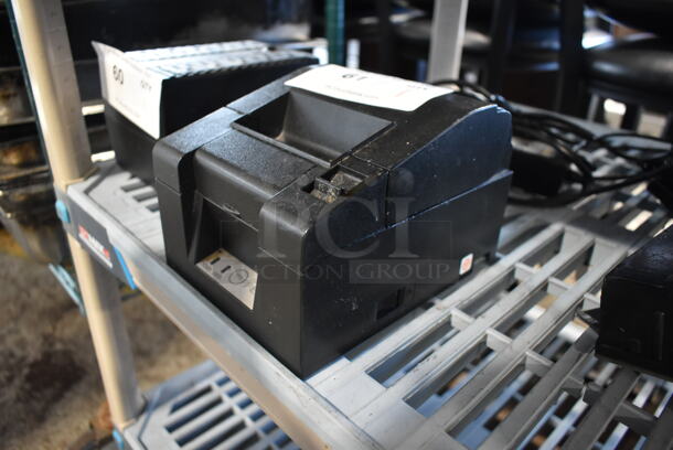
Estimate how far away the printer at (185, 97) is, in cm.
49.7
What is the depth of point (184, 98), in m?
0.443
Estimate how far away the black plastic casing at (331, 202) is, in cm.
34.2
